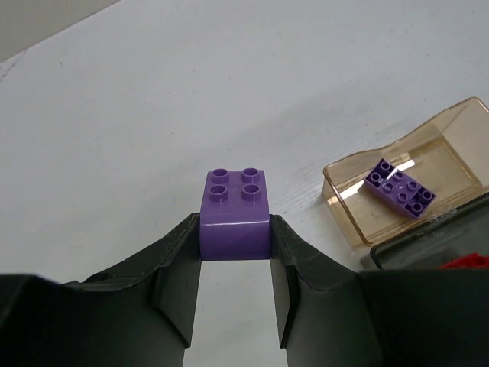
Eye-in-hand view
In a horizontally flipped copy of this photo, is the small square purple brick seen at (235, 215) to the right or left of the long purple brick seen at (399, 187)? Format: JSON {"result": "right"}
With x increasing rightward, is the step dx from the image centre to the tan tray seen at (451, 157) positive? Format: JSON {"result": "yes"}
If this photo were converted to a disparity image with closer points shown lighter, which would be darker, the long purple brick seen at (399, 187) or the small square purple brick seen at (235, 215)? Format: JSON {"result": "the long purple brick"}
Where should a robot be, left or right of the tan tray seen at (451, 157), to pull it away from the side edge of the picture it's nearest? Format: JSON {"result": "left"}
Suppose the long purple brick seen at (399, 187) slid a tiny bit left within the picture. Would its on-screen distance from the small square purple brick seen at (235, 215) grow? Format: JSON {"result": "no"}
